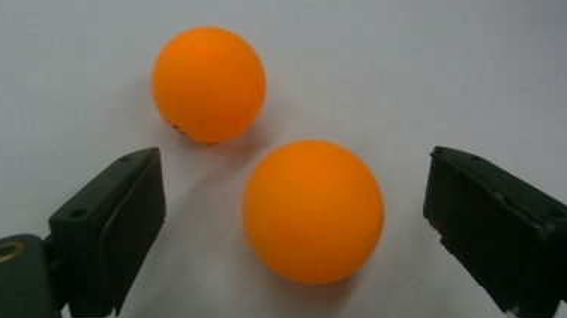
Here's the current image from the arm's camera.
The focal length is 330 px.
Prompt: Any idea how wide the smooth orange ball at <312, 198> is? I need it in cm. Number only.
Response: 3.7

